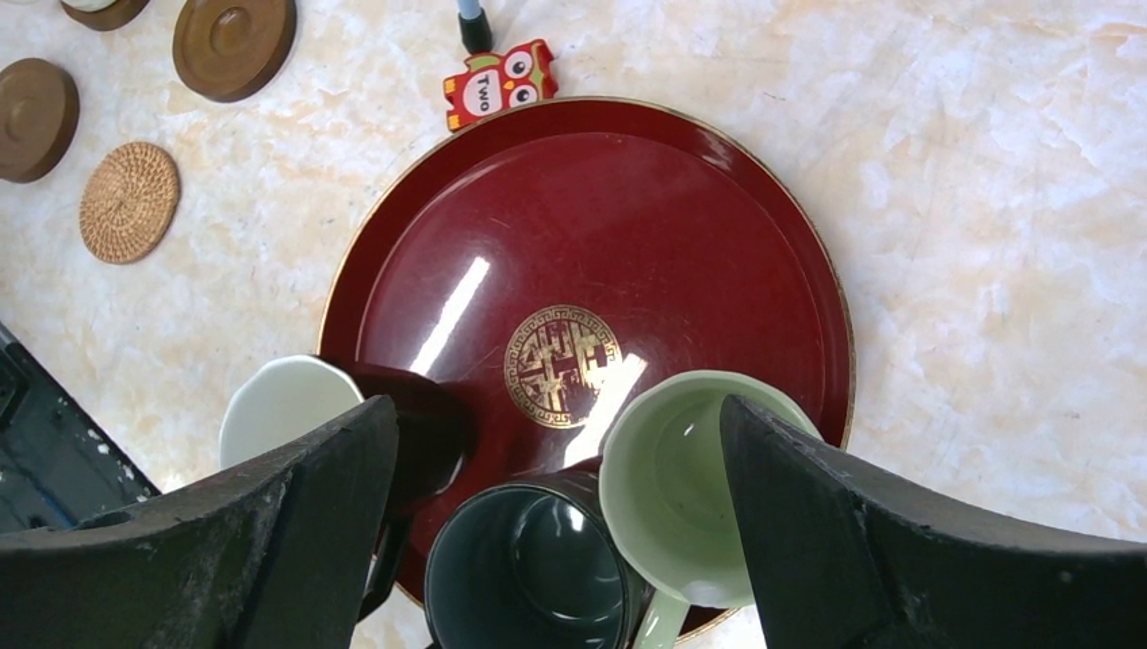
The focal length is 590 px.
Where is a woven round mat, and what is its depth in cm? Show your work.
Location: (129, 200)
Edges: (100, 260), (157, 145)
Size in the image = sqrt((157 - 100)^2 + (260 - 145)^2) = 128 px
Real size: about 10.2 cm
Distance from the camera = focal length * real size / size in the image = 590 * 10.2 / 128 = 47.0 cm
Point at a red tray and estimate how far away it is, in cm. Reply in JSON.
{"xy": [609, 231], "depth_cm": 33.9}
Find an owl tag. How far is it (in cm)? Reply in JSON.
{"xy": [501, 81], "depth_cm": 35.7}
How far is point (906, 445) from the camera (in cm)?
28.4
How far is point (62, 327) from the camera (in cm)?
46.7
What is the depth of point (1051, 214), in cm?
27.9
